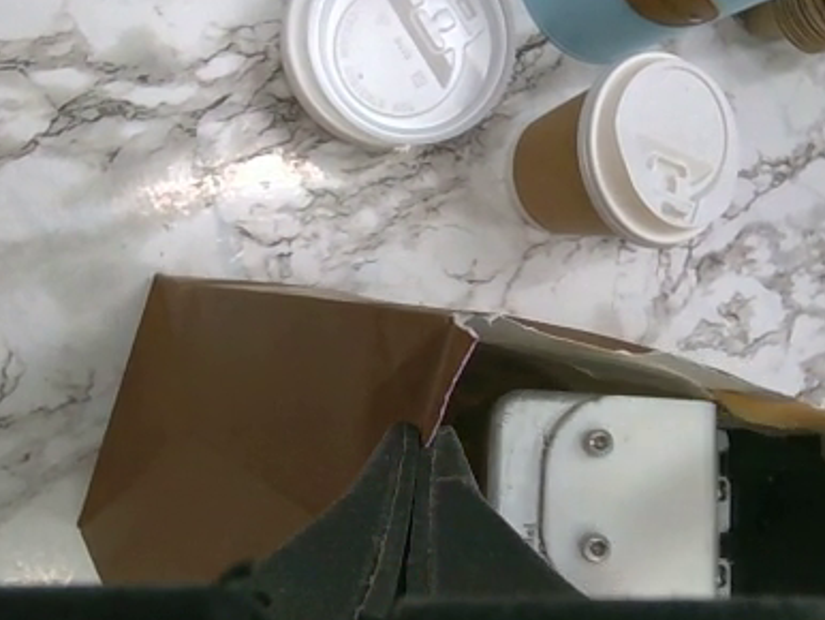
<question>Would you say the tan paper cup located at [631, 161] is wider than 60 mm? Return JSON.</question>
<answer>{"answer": true}</answer>
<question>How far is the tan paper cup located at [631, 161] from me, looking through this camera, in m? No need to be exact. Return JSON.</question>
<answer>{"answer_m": 0.36}</answer>
